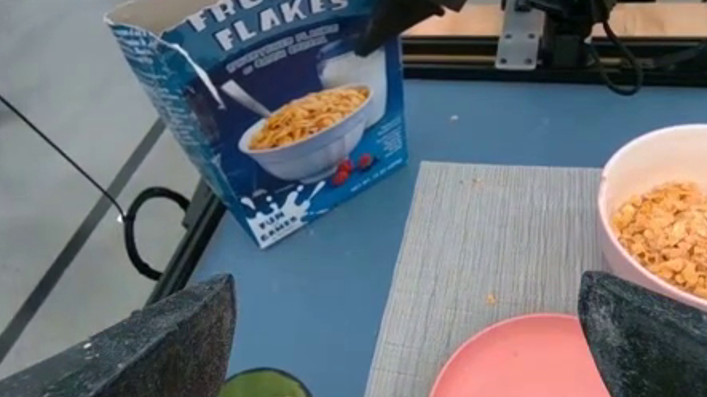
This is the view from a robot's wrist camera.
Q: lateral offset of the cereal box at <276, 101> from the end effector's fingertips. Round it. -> Left: 4 inches.
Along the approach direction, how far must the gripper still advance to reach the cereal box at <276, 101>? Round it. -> 14 inches.
